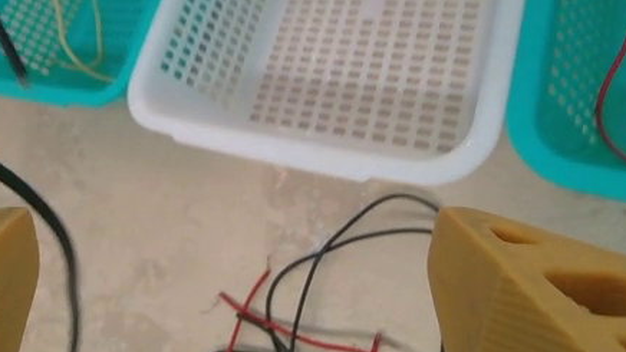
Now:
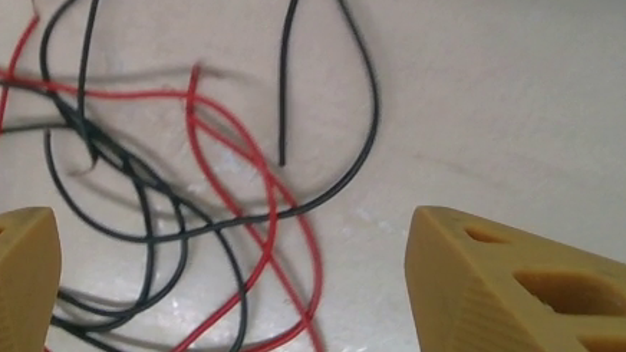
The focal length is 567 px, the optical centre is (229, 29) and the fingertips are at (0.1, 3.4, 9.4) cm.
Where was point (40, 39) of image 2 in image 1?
[268, 288]
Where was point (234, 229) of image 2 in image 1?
out of view
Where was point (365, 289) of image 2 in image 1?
out of view
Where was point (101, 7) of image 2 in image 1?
[316, 274]
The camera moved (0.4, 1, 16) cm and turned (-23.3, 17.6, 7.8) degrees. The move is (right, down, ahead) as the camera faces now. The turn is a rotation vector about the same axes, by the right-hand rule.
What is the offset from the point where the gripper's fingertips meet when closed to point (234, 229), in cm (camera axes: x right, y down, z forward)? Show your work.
Match in image 1: out of view, so can't triangulate
Depth ≈ 24.8 cm
Right of the camera = (x - centre x) * depth / focal length = (234 - 229) * 24.8 / 567 = 0.2 cm
Down from the camera = (y - centre y) * depth / focal length = (229 - 29) * 24.8 / 567 = 8.7 cm
Offset = (right, down, depth) - fingertips = (0.2, 8.7, 24.8) - (0.1, 3.4, 9.4) = (0.1, 5.3, 15.4) cm
Between the fingers? no
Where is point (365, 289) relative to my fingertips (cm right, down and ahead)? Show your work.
Match in image 1: out of view, so can't triangulate
Depth ≈ 23.0 cm
Right of the camera = (x - centre x) * depth / focal length = (365 - 229) * 23.0 / 567 = 5.5 cm
Down from the camera = (y - centre y) * depth / focal length = (289 - 29) * 23.0 / 567 = 10.5 cm
Offset = (right, down, depth) - fingertips = (5.5, 10.5, 23.0) - (0.1, 3.4, 9.4) = (5.4, 7.1, 13.6) cm
Between the fingers? no
